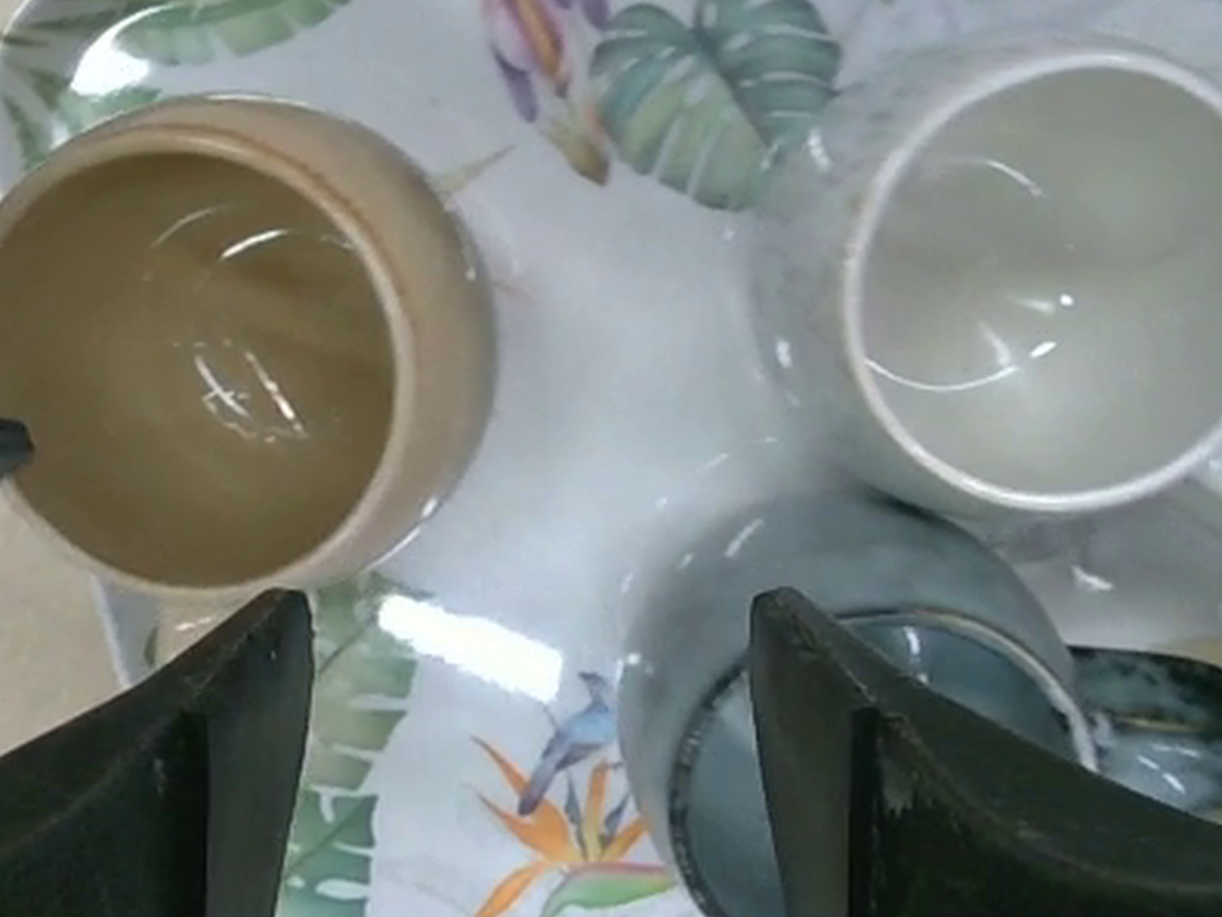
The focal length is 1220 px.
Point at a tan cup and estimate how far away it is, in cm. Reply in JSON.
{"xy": [226, 304], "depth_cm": 29.2}
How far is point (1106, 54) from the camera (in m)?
0.20
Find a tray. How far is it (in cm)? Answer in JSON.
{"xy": [590, 20], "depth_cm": 28.3}
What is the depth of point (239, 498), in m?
0.27
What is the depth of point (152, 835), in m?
0.09
